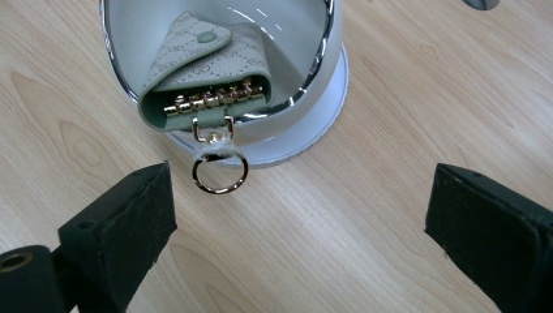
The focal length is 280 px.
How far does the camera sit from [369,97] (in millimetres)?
248

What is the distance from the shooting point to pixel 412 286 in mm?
214

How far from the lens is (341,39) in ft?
0.48

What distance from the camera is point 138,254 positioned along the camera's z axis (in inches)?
2.79

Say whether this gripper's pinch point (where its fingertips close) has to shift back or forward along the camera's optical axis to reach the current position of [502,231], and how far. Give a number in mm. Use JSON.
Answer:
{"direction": "back", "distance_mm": 47}

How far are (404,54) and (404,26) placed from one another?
0.099 ft

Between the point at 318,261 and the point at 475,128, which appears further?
the point at 475,128

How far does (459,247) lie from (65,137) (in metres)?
0.25

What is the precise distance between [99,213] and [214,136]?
0.07 metres

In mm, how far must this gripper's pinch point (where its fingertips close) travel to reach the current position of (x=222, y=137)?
42

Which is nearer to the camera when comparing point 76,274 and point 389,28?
point 76,274

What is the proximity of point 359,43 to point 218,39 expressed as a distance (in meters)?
0.16

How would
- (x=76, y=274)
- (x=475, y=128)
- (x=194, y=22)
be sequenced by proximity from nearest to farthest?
(x=76, y=274) → (x=194, y=22) → (x=475, y=128)

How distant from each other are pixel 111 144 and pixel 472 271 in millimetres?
228

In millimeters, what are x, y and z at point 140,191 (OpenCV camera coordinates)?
(-35, 9, 72)

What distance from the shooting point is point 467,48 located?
272mm

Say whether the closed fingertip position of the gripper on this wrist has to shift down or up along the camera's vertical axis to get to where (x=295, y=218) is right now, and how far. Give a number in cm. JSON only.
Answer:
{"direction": "down", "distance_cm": 4.1}

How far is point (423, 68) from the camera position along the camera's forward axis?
0.26 meters

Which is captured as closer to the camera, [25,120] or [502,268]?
[502,268]

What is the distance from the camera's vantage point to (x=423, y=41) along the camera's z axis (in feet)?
0.88

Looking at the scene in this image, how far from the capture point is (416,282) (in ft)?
0.71

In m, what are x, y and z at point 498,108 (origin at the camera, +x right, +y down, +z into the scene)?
(0.206, -0.044, 0.260)

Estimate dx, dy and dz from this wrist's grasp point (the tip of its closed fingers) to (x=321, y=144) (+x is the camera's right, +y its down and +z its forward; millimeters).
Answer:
(28, -16, 120)

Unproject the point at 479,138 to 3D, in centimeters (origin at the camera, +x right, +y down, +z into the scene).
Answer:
(18.1, -1.5, 25.1)

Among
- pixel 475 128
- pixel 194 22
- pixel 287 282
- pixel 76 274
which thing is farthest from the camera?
pixel 475 128

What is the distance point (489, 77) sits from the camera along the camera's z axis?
26.7 centimetres

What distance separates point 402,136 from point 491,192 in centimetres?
18.3
